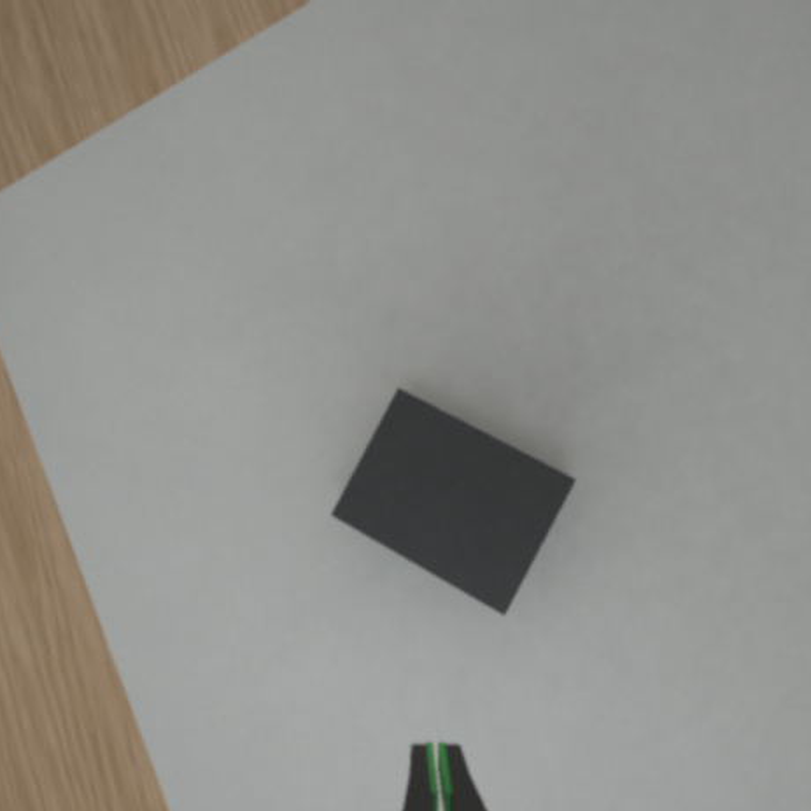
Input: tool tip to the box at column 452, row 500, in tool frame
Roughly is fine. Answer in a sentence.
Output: For the jaws to reach the box, they need to travel 1 cm to the right, 4 cm up and 10 cm forward.
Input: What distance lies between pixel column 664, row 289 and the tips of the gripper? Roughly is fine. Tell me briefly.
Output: Distance from the fingertips to pixel column 664, row 289: 19 cm.
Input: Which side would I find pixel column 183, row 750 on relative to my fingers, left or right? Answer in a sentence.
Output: Pixel column 183, row 750 is positioned to the gripper's left.
